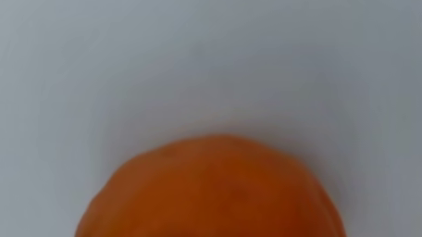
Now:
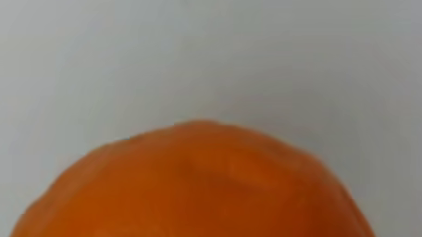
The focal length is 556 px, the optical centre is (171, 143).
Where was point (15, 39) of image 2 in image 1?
[14, 44]
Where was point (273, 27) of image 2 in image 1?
[291, 37]
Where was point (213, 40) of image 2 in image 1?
[226, 49]
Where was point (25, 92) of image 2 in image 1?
[25, 99]
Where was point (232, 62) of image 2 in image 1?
[246, 72]
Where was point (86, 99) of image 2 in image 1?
[90, 107]
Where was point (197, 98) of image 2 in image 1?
[207, 109]
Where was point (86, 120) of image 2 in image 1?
[90, 129]
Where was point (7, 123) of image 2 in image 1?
[7, 130]
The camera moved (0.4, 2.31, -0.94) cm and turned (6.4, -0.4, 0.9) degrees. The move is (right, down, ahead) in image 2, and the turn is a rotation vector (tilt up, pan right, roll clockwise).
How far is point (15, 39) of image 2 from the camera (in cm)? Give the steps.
Match in image 1: (14, 44)
Lens distortion: small
With the camera's turn undone = (14, 44) rotated by (-6.4, 0.4, -0.9) degrees = (19, 110)
Parallax in y = 110 − 39 = 71 px
Pixels from centre = 110 − 143 = -33 px
Depth = (focal length × move down − pixels from centre × move ahead) ÷ parallax = (556 × 2.31 − (-33) × (-0.94)) ÷ 71 = (1284.36 − 31.02) ÷ 71 = 1253.34 ÷ 71 = 17.7 cm
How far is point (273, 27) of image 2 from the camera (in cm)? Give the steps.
Match in image 1: (291, 37)
Lens distortion: small
With the camera's turn undone = (291, 37) rotated by (-6.4, 0.4, -0.9) degrees = (292, 98)
Parallax in y = 98 − 27 = 71 px
Pixels from centre = 98 − 143 = -45 px
Depth = (focal length × move down − pixels from centre × move ahead) ÷ parallax = (556 × 2.31 − (-45) × (-0.94)) ÷ 71 = (1284.36 − 42.3) ÷ 71 = 1242.06 ÷ 71 = 17.5 cm
